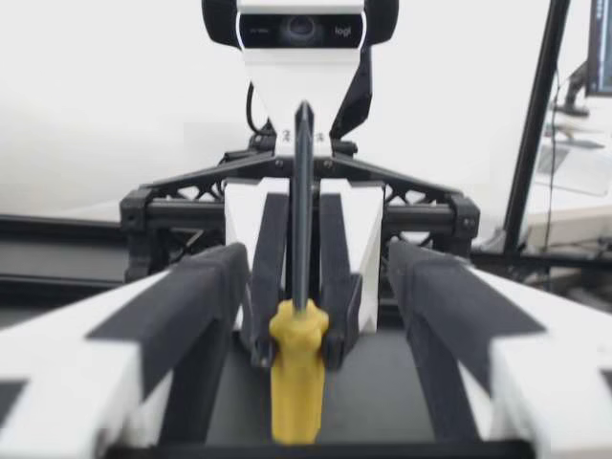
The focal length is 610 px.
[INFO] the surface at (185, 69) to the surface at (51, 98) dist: 6.8 in
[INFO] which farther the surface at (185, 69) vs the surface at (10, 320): the surface at (185, 69)
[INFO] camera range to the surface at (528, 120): 30.6 in
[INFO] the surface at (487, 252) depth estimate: 32.2 in
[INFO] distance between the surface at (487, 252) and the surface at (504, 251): 1.1 in
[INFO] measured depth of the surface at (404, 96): 31.4 in
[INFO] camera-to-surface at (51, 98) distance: 30.4 in
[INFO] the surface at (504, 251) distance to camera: 32.7 in
